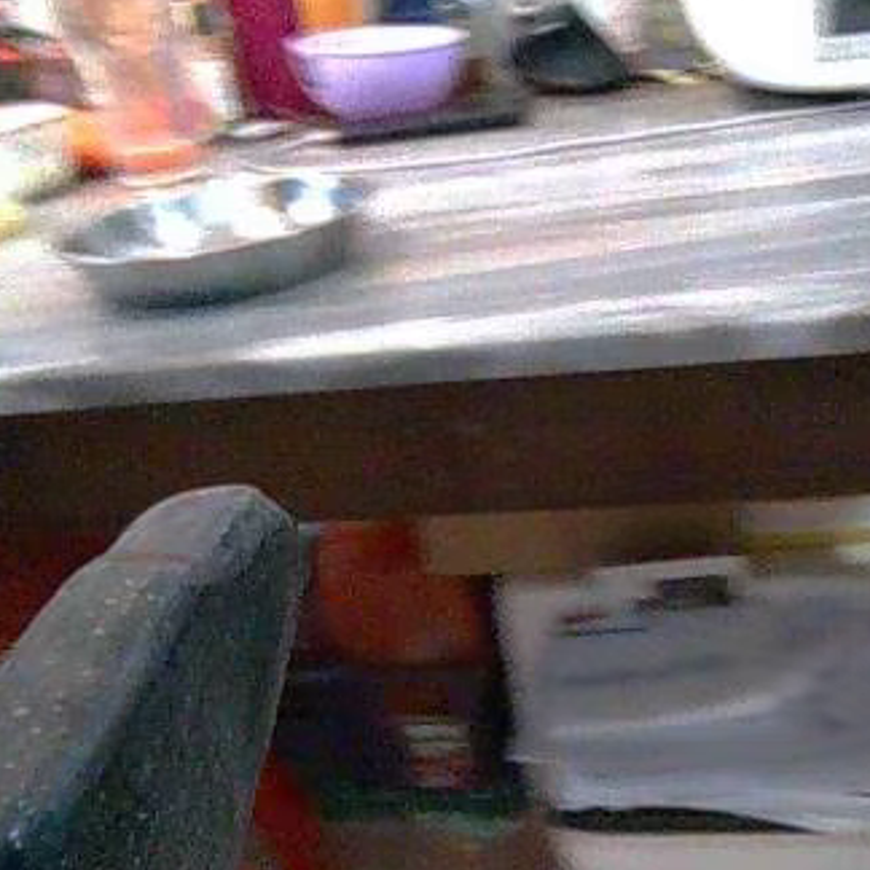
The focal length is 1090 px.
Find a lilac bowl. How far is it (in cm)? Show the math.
Location: (388, 68)
Edge pixels: (300, 81), (463, 60)
Apparent span = √((463 - 300)² + (81 - 60)²) = 164 px
True span ≈ 13.1 cm
Depth = focal length × true span / apparent span = 1090 × 13.1 / 164 = 87.1 cm
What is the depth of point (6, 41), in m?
0.934
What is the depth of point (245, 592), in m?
0.085
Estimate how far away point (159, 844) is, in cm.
7.1
